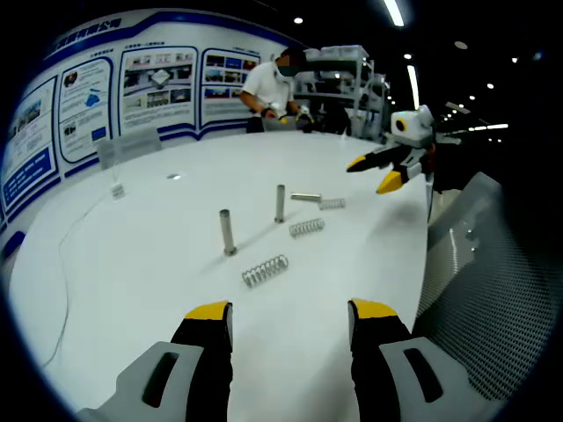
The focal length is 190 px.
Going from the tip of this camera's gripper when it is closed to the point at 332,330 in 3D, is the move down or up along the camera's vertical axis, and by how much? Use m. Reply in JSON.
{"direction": "down", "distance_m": 0.045}

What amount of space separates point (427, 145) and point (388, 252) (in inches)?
8.52

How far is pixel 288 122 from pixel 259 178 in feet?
4.107

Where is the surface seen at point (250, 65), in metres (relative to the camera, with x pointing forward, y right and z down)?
(1.930, -0.497, -2.097)

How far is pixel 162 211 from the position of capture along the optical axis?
0.964ft

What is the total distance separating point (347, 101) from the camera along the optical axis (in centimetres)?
224.6

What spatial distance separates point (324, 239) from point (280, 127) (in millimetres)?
1419

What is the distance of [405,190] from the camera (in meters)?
0.474

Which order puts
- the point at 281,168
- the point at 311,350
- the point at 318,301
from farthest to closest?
the point at 281,168, the point at 318,301, the point at 311,350

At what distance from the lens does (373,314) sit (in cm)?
8.0

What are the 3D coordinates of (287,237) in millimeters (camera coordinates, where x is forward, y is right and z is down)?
(257, 2, 30)

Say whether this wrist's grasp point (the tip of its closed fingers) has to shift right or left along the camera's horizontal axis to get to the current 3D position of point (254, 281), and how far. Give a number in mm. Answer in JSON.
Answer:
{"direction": "left", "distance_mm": 37}

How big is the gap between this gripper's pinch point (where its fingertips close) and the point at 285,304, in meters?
0.059

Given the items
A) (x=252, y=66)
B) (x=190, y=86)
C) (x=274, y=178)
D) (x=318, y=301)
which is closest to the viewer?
(x=318, y=301)

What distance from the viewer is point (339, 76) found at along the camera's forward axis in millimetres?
2573

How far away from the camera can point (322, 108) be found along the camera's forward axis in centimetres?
262.9

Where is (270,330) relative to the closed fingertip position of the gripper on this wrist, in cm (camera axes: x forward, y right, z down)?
(2.7, -1.7, 4.2)

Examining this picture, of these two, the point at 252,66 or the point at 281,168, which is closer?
the point at 281,168

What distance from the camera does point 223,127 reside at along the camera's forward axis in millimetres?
2165

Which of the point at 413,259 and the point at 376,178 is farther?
the point at 376,178

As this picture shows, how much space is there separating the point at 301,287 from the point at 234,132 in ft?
8.487

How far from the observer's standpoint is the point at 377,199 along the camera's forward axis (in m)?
0.394

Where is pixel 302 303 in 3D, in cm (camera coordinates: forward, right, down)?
(16.9, 1.6, 8.6)

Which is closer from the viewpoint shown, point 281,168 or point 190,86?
point 281,168

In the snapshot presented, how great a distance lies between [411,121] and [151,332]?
1.496ft

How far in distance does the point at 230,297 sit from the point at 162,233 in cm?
16.4

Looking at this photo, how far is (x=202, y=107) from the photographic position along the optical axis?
1815mm
